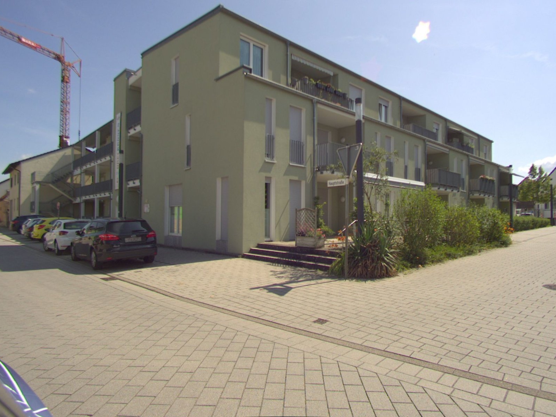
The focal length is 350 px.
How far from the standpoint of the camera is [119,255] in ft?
32.6

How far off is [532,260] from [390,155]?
6366mm

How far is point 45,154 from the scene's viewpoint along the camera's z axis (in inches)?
1549

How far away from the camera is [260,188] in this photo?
12.5 metres

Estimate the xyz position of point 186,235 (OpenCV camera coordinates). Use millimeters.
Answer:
(-3929, 1119, 15010)

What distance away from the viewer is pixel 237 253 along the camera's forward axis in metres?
12.2

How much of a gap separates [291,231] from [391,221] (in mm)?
5077

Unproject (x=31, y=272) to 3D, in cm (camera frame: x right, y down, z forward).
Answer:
(-703, 177, 1006)

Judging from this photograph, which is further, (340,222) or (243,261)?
(340,222)

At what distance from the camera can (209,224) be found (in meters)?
13.6

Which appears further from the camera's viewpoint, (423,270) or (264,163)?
(264,163)

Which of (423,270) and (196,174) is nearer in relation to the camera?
(423,270)

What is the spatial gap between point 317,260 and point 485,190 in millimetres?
22652

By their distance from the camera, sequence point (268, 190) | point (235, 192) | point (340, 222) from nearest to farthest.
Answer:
point (235, 192), point (268, 190), point (340, 222)

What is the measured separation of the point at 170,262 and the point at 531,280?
406 inches

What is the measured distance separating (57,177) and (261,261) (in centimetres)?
3820

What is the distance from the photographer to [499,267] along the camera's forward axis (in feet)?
32.0

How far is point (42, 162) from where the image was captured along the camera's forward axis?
1542 inches

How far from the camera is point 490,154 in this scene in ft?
114

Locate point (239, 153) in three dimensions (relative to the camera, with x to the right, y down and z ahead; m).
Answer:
(-1.36, -1.88, 12.28)

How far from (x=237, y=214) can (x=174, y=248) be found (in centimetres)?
487

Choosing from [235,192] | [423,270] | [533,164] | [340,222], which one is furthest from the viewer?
[533,164]

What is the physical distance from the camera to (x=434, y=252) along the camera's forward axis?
445 inches
